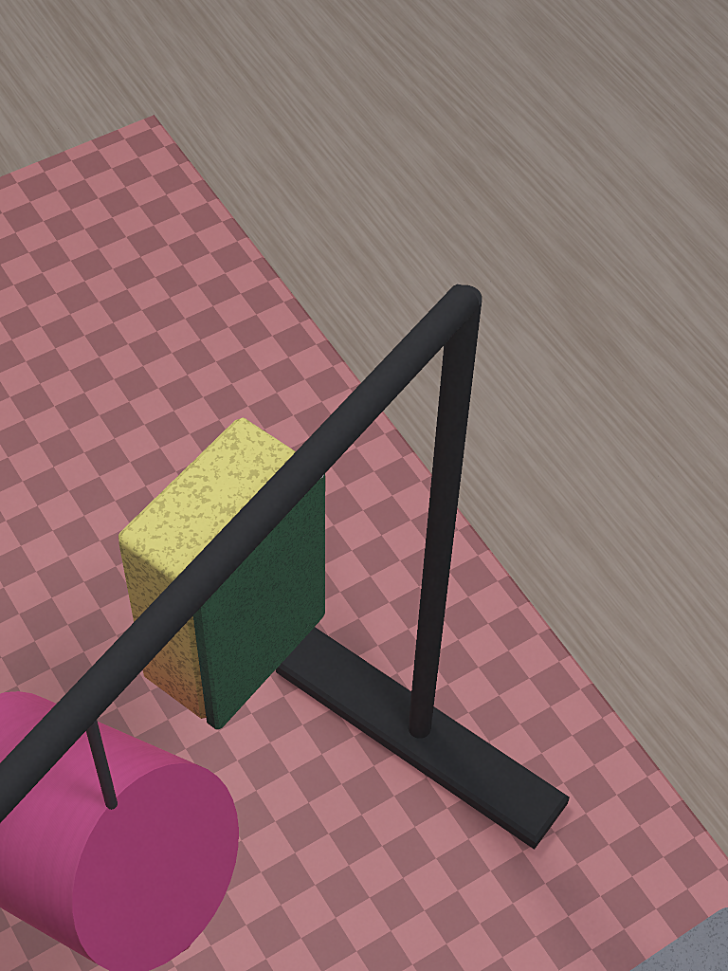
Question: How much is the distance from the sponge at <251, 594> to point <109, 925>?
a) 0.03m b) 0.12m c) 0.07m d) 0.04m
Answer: b)

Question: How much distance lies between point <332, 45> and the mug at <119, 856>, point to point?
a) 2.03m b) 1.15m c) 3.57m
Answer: a)

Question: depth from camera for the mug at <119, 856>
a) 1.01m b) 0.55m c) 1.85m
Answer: b)

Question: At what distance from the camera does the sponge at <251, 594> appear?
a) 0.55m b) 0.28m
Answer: a)

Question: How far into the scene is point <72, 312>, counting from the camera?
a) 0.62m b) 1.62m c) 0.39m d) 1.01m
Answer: d)

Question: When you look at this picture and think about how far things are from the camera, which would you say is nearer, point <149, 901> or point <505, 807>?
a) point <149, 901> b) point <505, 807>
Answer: a)

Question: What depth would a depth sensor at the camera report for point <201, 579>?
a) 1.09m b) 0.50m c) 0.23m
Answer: b)

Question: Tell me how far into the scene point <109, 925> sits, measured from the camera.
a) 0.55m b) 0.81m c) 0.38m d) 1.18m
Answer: a)

